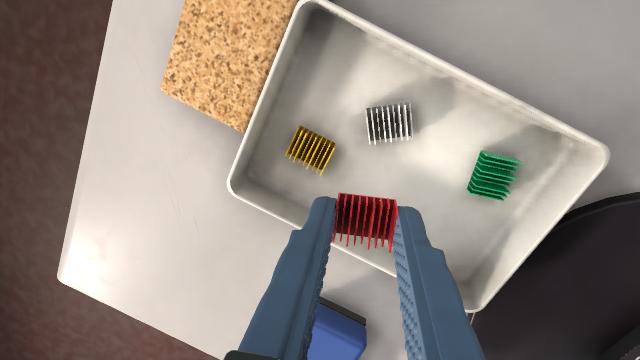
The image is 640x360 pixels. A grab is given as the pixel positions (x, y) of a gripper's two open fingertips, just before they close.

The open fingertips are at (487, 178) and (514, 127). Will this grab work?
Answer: No

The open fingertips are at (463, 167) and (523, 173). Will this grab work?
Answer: Yes

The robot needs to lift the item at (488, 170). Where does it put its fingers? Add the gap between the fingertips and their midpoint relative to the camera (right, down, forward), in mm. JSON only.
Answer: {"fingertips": [[479, 203], [505, 143]], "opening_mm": 44, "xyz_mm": [113, -4, 221]}

